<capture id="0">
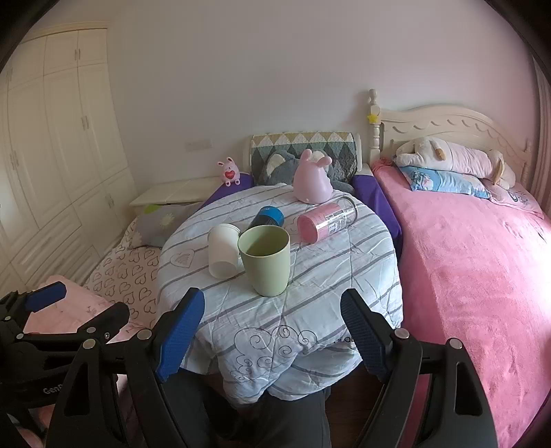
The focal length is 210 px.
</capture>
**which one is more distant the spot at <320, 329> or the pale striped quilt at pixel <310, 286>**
I think the pale striped quilt at pixel <310, 286>.

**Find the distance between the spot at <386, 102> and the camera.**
I'd estimate 102.6 centimeters.

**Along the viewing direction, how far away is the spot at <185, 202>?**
It's about 139.7 centimeters away.

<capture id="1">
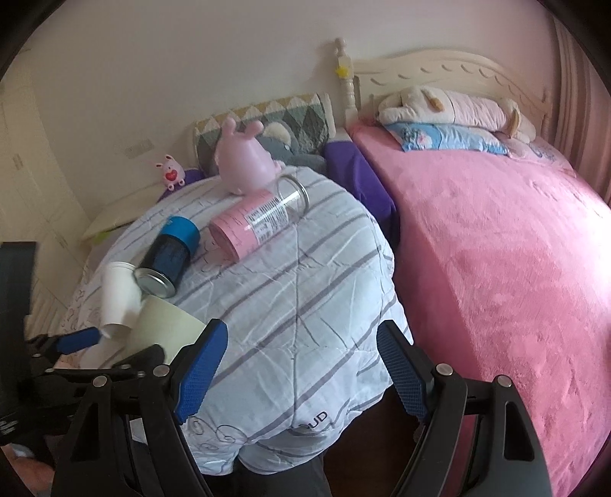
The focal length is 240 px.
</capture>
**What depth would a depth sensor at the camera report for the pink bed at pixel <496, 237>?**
It's about 43.8 centimeters away.

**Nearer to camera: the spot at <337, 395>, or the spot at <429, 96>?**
Going with the spot at <337, 395>.

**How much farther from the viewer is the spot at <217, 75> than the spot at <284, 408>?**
That's about 71.5 centimeters.

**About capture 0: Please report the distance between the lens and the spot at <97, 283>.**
Depth: 103.1 centimeters.

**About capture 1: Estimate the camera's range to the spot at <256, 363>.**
20.6 centimeters or so.

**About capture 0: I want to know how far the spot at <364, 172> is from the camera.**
It's roughly 114.4 centimeters from the lens.

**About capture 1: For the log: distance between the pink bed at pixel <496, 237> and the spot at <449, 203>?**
~17.1 centimeters

